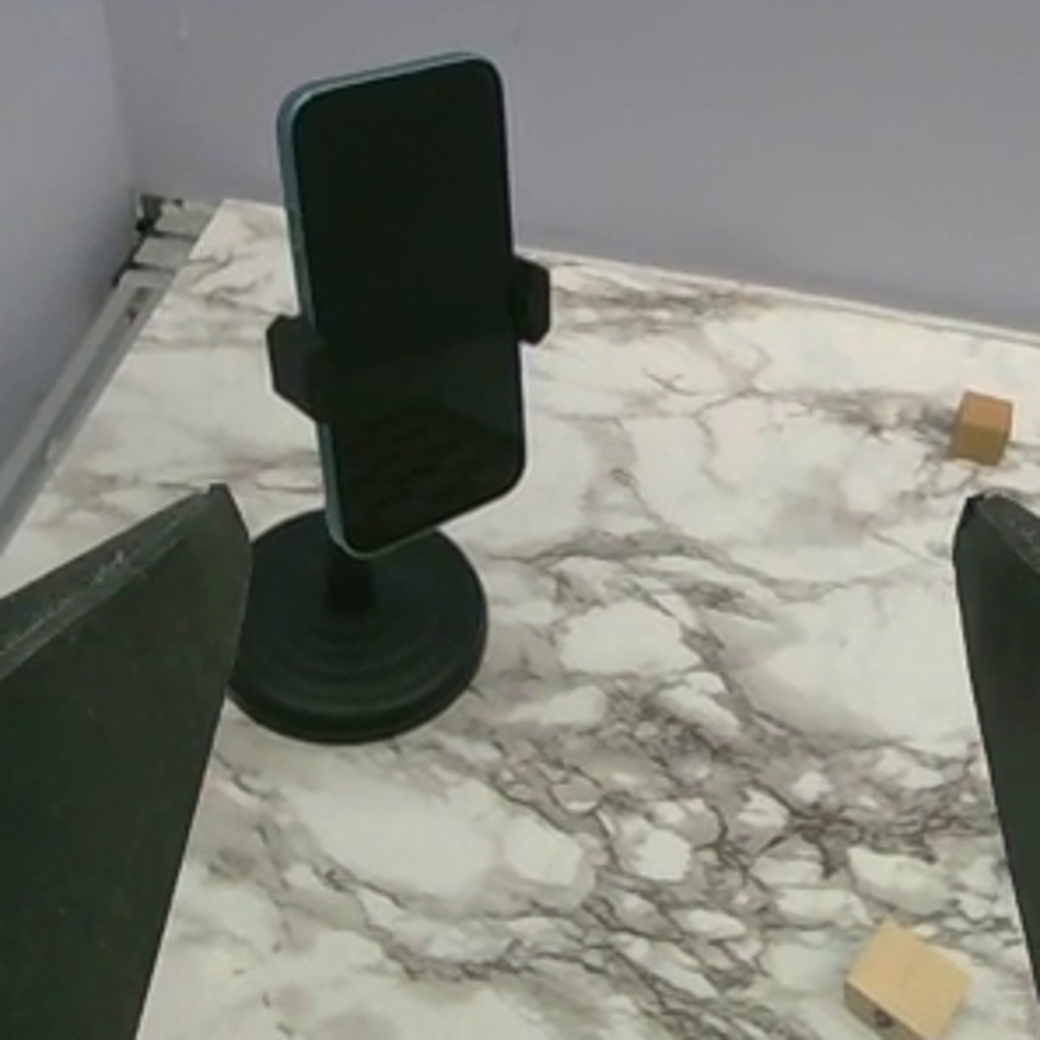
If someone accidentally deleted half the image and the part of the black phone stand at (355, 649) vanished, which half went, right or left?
left
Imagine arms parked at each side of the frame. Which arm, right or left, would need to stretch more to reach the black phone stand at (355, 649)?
right
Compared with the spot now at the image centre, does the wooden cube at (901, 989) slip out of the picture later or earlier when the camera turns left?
earlier
